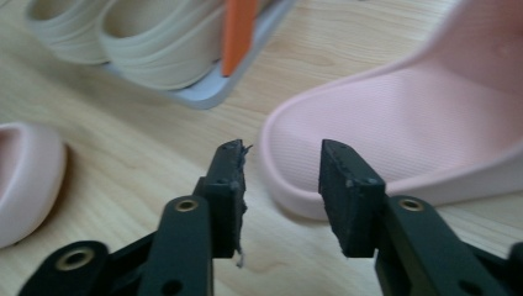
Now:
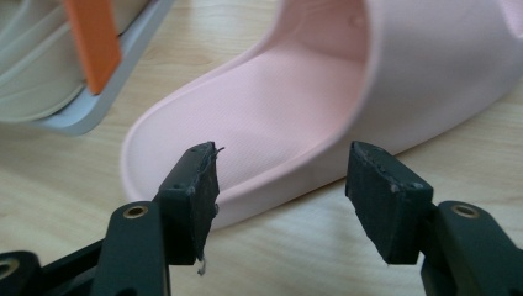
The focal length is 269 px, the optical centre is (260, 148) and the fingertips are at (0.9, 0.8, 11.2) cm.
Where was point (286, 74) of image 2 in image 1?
[430, 92]
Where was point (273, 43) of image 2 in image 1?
[418, 61]
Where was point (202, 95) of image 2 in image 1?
[345, 97]
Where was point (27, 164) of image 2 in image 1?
[155, 127]
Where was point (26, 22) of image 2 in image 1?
[192, 5]
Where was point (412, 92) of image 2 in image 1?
out of view
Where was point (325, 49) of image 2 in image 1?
[467, 74]
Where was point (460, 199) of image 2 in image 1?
out of view
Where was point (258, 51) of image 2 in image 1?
[402, 65]
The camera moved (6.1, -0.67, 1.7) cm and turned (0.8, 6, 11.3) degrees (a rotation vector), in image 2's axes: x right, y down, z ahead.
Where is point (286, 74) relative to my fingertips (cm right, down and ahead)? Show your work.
In image 1: (430, 92)
Lens distortion: small
Without the rotation = (430, 92) rotated by (-0.8, -6, -11.3) degrees = (380, 71)
Disparity in x = 380 - 286 = 94 px
Pixels from centre = 380 - 260 = 120 px
Depth = (focal length × move right - pixels from centre × move ahead) / disparity = (269 × 6.1 - 120 × 1.7) / 94 = (1640.9 - 204) / 94 = 1436.9 / 94 = 15.3 cm
Right of the camera = (x - centre x) × depth / focal length = (286 - 260) × 15.3 / 269 = 1.5 cm
Down from the camera = (y - centre y) × depth / focal length = (74 - 148) × 15.3 / 269 = -4.2 cm
Offset = (right, down, depth) - fingertips = (1.5, -4.2, 15.3) - (0.9, 0.8, 11.2) = (0.6, -5.0, 4.1) cm
Would the fingertips close on that exact spot? no
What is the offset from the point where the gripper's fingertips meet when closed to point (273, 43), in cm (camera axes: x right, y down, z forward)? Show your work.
In image 1: (418, 61)
Lens distortion: small
Without the rotation = (418, 61) rotated by (-0.8, -6, -11.3) degrees = (363, 44)
Disparity in x = 363 - 273 = 90 px
Pixels from centre = 363 - 260 = 103 px
Depth = (focal length × move right - pixels from centre × move ahead) / disparity = (269 × 6.1 - 103 × 1.7) / 90 = (1640.9 - 175.1) / 90 = 1465.8 / 90 = 16.3 cm
Right of the camera = (x - centre x) × depth / focal length = (273 - 260) × 16.3 / 269 = 0.8 cm
Down from the camera = (y - centre y) × depth / focal length = (43 - 148) × 16.3 / 269 = -6.4 cm
Offset = (right, down, depth) - fingertips = (0.8, -6.4, 16.3) - (0.9, 0.8, 11.2) = (-0.1, -7.2, 5.1) cm
Would the fingertips close on that exact spot? no
